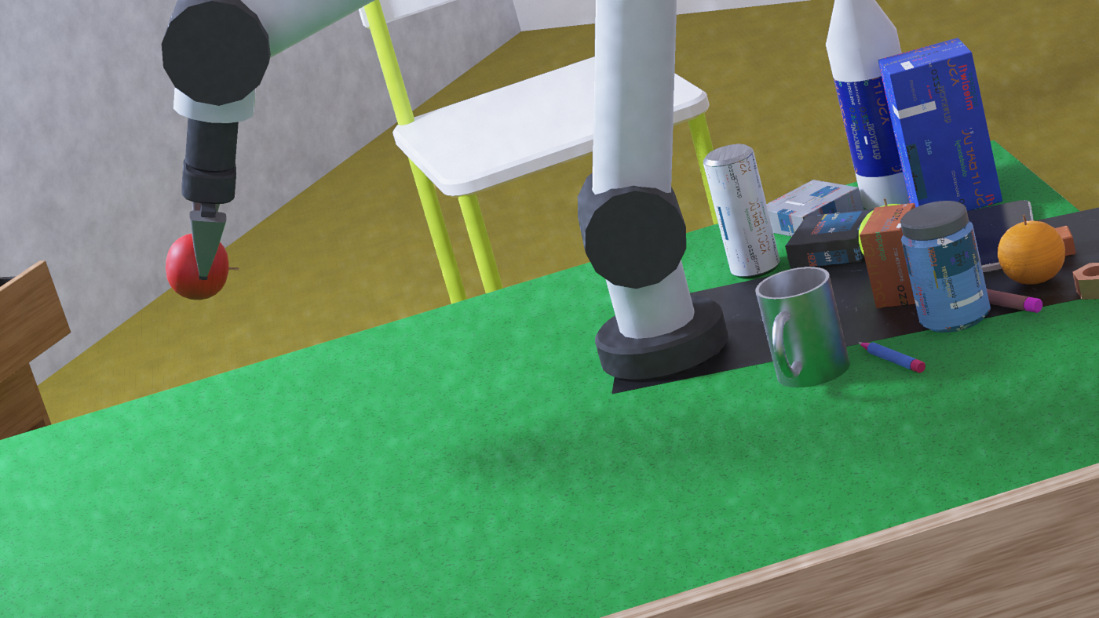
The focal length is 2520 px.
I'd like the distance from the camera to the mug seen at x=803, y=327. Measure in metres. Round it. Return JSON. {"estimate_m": 2.3}
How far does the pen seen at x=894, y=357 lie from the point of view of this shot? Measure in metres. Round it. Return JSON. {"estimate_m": 2.3}
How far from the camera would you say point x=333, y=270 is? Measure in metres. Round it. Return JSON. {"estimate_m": 5.0}
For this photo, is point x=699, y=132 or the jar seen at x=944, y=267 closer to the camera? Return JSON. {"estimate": "jar seen at x=944, y=267"}
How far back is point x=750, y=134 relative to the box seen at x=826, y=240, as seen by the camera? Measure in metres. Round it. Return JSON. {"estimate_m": 2.5}
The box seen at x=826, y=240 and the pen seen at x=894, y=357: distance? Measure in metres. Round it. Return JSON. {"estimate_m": 0.3}
